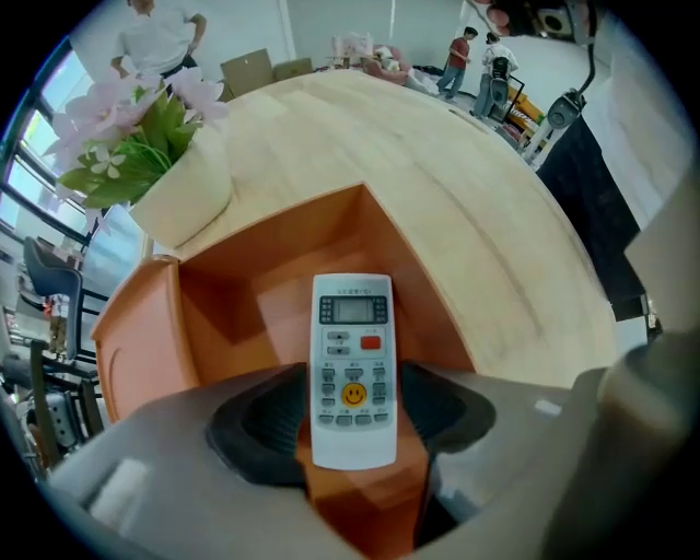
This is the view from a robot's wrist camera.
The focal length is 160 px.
Operator: Quick one: depth of the spot at (454, 243)? Tell me briefly.
Robot: About 14.2 centimeters.
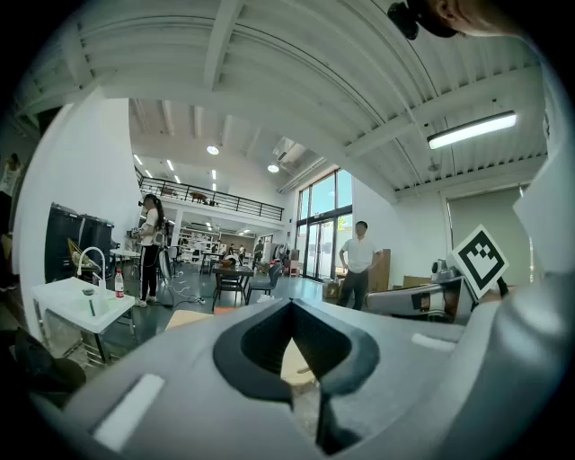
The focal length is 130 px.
Operator: Quick one: depth of the spot at (348, 146)? Tell me briefly.
Robot: About 164.3 centimeters.
